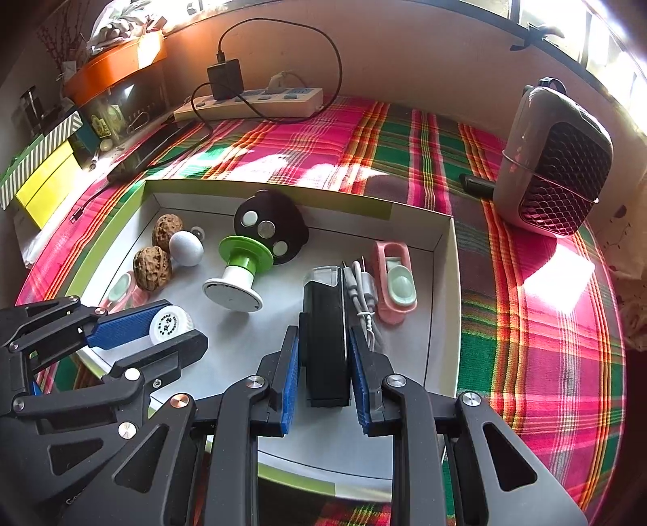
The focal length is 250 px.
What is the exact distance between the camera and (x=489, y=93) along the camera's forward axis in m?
0.245

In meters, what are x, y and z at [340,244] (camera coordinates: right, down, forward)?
(0.012, -0.018, 0.162)

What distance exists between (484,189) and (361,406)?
0.228m

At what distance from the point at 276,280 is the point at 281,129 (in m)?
0.219

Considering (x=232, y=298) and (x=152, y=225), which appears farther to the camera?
(x=152, y=225)

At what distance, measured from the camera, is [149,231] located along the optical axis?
0.178 metres

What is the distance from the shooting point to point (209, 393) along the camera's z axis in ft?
0.372

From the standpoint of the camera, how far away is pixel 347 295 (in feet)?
0.423

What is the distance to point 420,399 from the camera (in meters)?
0.067

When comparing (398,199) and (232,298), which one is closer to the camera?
(232,298)

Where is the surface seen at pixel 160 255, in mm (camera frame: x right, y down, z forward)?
(-106, -10, 139)

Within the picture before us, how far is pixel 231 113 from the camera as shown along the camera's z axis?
302mm

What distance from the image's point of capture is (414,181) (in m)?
0.206

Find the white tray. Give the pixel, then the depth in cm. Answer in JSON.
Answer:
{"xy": [443, 308], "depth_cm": 12.0}

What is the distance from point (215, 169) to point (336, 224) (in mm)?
155

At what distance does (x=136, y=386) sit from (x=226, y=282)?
2.53 inches

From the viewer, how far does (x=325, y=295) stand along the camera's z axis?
0.114 metres
